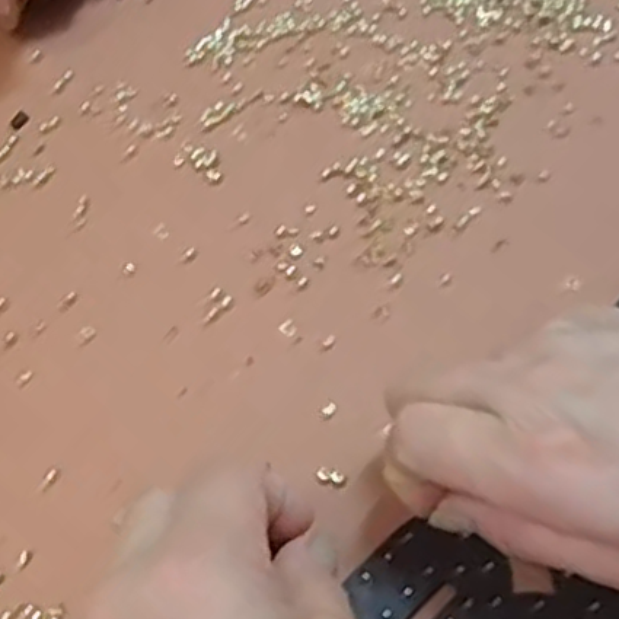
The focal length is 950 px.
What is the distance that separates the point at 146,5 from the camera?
0.436m

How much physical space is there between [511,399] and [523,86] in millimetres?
199

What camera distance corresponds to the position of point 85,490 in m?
0.293

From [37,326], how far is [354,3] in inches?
8.42

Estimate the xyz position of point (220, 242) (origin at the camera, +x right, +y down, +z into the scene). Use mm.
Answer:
(-34, -25, 359)

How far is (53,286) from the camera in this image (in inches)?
13.36

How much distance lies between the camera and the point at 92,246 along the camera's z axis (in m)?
0.352

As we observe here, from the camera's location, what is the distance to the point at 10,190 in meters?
0.366

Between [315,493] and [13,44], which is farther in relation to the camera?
[13,44]

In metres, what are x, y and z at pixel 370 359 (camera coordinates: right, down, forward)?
(0.020, 0.017, 0.336)

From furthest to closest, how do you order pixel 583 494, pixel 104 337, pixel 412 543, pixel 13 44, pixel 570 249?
pixel 13 44 > pixel 570 249 > pixel 104 337 > pixel 412 543 > pixel 583 494

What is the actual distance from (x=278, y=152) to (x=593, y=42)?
14.5 cm

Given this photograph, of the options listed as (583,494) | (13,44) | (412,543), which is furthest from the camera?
(13,44)

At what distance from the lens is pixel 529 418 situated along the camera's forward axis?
255 millimetres

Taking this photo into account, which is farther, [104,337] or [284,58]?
[284,58]

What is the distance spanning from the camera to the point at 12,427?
0.998ft

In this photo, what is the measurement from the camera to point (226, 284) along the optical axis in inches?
13.68

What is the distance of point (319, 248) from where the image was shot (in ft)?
1.182

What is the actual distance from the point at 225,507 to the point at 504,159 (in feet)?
0.718

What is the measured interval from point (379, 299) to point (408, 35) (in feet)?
0.461

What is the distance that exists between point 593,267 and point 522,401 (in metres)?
0.121

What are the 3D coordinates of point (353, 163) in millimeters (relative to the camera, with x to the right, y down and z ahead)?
(16, -57, 386)

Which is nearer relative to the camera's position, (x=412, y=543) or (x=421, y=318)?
(x=412, y=543)
